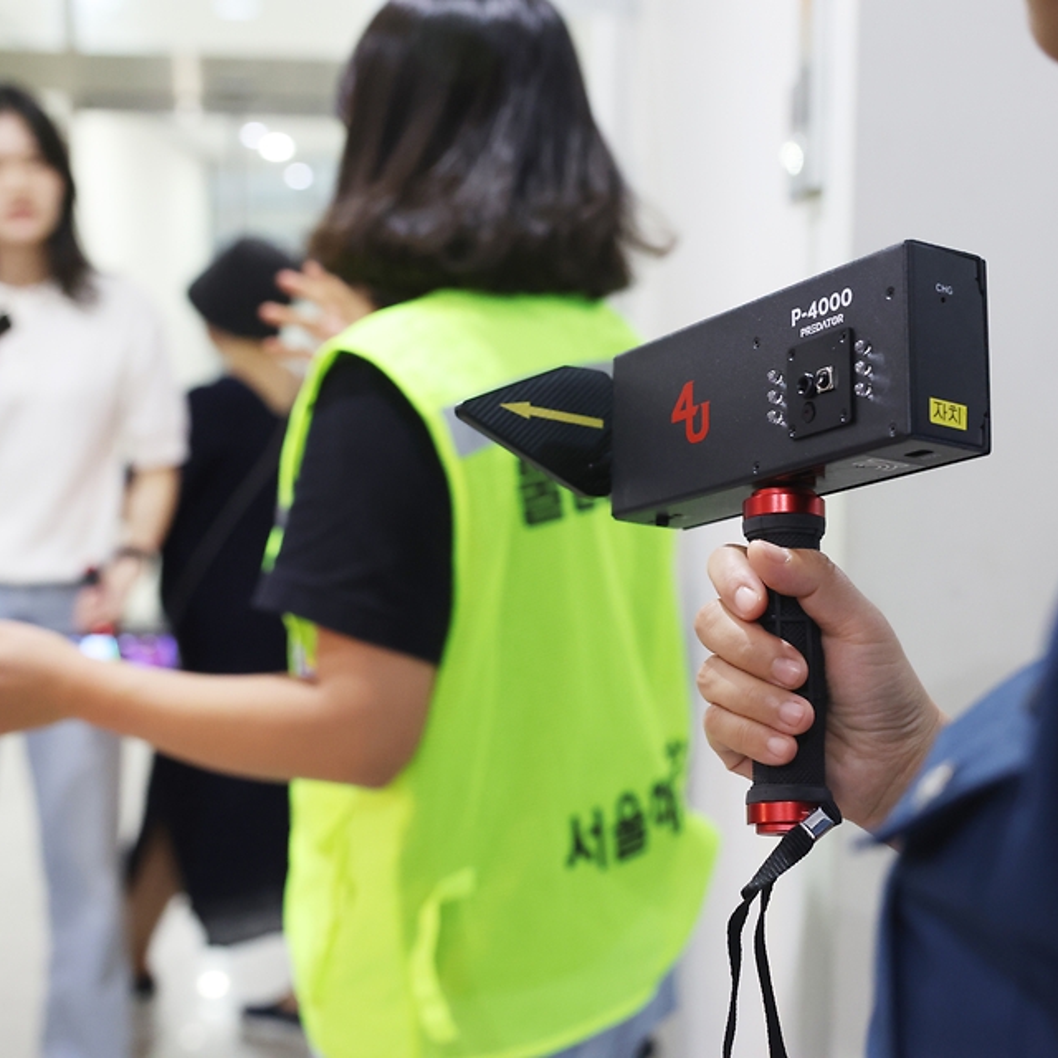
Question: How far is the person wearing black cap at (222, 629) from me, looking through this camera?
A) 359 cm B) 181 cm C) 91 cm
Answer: A)

